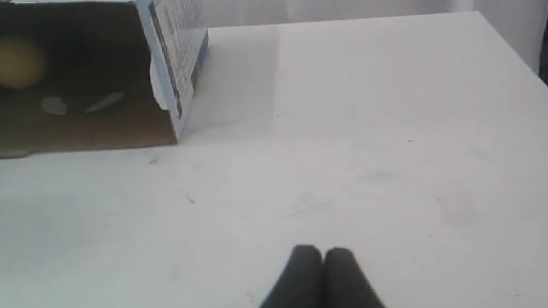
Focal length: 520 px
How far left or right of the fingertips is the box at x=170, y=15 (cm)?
left by 13.2 cm
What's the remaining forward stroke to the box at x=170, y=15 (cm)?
38.3 cm
